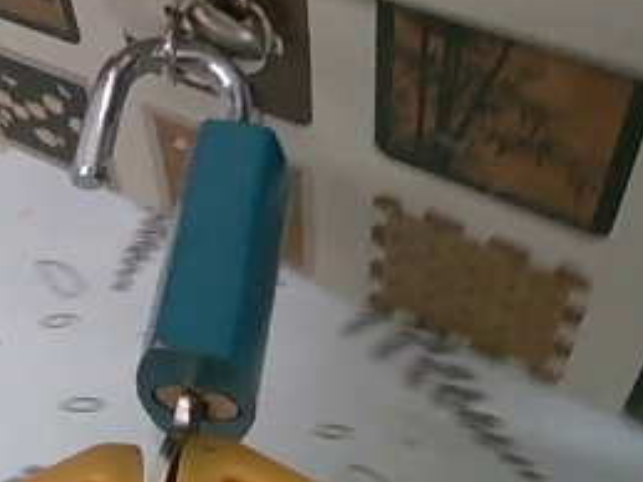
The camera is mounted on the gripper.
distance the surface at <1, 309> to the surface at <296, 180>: 5.7 cm
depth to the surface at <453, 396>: 14.9 cm
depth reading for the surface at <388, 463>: 14.3 cm
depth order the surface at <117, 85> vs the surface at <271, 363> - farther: The surface at <271, 363>
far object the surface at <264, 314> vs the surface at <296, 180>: The surface at <296, 180>
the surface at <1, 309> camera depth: 15.7 cm
